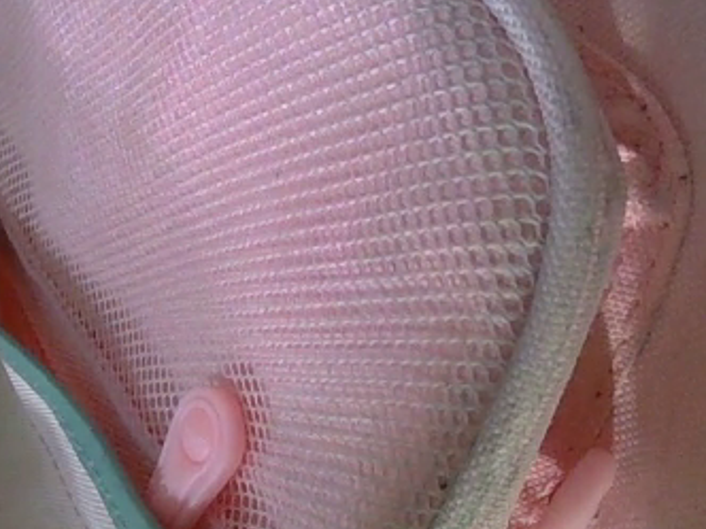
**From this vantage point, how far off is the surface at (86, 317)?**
Roughly 155 mm

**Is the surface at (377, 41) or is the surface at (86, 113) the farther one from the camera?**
The surface at (86, 113)

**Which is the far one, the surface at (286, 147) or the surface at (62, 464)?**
The surface at (62, 464)

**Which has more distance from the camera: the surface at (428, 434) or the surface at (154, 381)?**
The surface at (154, 381)

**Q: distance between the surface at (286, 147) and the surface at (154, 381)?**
Roughly 48 mm

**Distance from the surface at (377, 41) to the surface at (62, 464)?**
Roughly 98 mm

